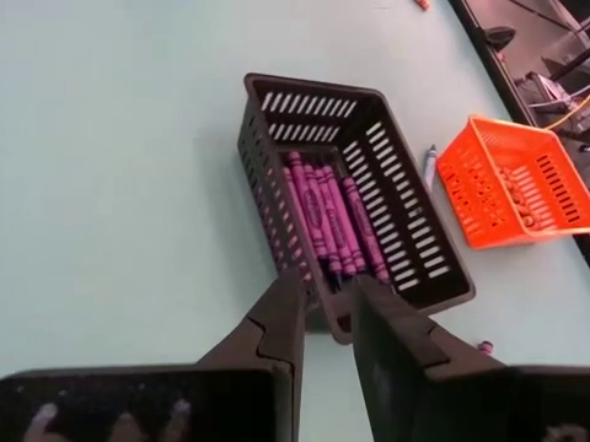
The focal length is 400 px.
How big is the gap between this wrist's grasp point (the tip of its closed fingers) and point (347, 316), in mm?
132

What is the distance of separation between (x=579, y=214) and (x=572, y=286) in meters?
0.07

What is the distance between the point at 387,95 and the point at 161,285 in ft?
0.95

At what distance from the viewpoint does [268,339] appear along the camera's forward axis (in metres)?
0.07

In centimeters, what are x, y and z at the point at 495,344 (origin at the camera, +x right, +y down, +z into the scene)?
(15.2, 9.4, 30.0)

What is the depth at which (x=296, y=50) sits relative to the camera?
1.134 ft

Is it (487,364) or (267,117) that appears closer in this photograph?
(487,364)

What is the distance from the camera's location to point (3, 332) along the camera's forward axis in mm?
158

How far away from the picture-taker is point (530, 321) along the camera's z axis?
33.4 cm

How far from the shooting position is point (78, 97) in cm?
22.2

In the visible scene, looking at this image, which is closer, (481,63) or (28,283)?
(28,283)

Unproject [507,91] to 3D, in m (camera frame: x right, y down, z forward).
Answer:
(0.279, -0.171, 0.521)

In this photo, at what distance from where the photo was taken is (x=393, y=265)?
26.7 cm

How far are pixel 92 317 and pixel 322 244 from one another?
0.434ft

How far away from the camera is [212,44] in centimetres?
29.6

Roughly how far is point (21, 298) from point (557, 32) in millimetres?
4674

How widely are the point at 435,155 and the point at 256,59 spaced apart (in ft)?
0.61

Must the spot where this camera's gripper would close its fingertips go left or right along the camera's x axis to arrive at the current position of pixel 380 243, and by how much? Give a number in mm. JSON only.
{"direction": "right", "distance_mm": 48}

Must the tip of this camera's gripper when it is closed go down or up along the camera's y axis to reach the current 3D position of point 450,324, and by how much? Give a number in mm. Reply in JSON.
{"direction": "down", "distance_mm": 56}

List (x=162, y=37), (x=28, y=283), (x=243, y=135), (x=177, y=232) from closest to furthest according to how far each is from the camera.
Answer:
(x=28, y=283), (x=177, y=232), (x=243, y=135), (x=162, y=37)

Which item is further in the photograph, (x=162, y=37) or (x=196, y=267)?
(x=162, y=37)

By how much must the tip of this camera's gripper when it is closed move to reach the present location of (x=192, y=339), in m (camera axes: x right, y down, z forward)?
(-0.061, 0.039, 0.084)

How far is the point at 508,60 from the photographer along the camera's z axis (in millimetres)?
2981

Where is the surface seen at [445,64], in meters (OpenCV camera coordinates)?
(0.186, -0.193, 0.489)

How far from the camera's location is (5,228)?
0.17m

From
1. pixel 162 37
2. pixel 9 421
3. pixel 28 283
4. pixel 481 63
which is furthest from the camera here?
pixel 481 63

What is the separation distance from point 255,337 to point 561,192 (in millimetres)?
440
